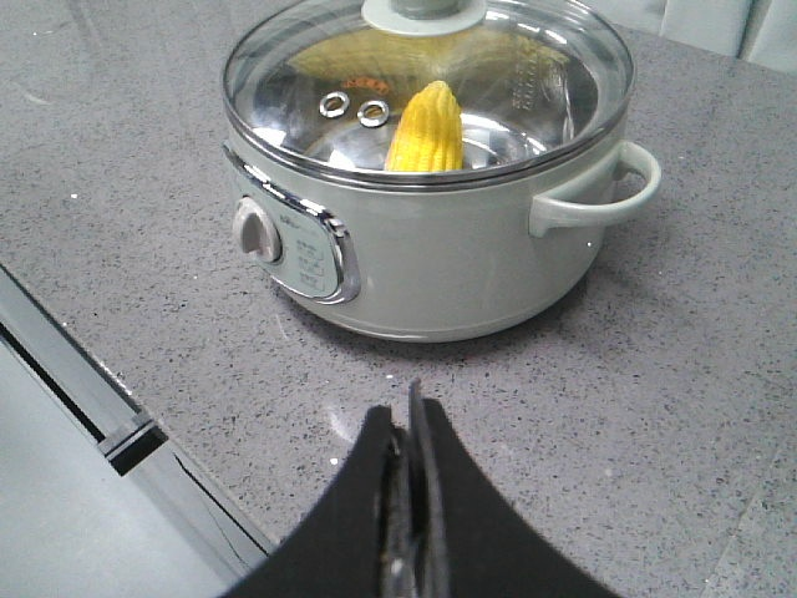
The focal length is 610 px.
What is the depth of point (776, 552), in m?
0.299
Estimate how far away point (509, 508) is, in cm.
7.8
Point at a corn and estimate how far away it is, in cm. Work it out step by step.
Location: (427, 140)
Edges: (397, 126), (461, 126)
Apparent span = 461 - 397 = 64 px
True span: about 4.3 cm
Distance from the camera = focal length * true span / apparent span = 610 * 4.3 / 64 = 41.0 cm
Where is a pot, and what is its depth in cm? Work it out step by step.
Location: (455, 254)
Edges: (232, 170), (659, 170)
Apparent span = 659 - 232 = 427 px
True span: about 22.8 cm
Distance from the camera = focal length * true span / apparent span = 610 * 22.8 / 427 = 32.6 cm
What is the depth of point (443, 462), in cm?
8.9
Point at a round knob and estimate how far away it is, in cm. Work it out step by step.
Location: (255, 233)
Edges: (236, 213), (279, 256)
Apparent span = sqrt((279 - 236)^2 + (256 - 213)^2) = 61 px
True span: about 3.6 cm
Distance from the camera = focal length * true span / apparent span = 610 * 3.6 / 61 = 36.0 cm
